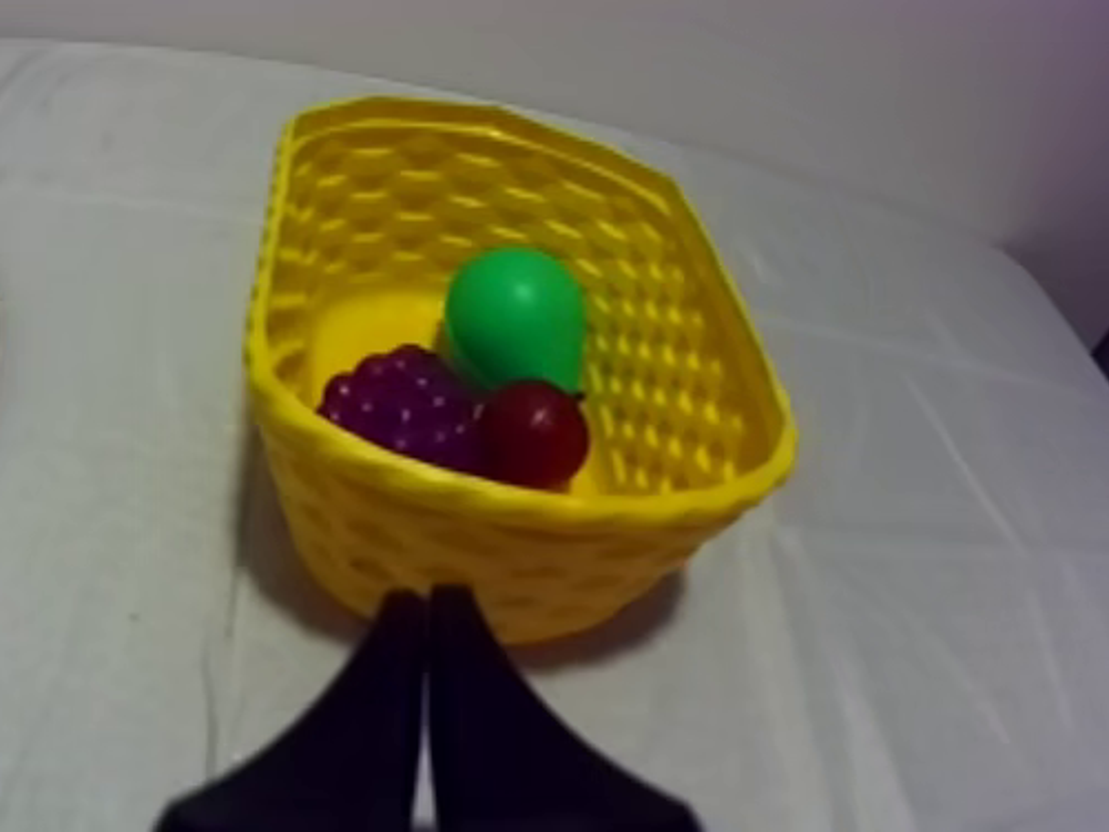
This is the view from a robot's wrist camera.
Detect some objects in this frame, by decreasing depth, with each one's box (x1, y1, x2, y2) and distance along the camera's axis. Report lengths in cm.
- yellow plastic basket: [246, 97, 795, 644]; 39.0 cm
- green pear: [443, 248, 584, 394]; 37.0 cm
- purple grape bunch: [319, 345, 480, 474]; 32.3 cm

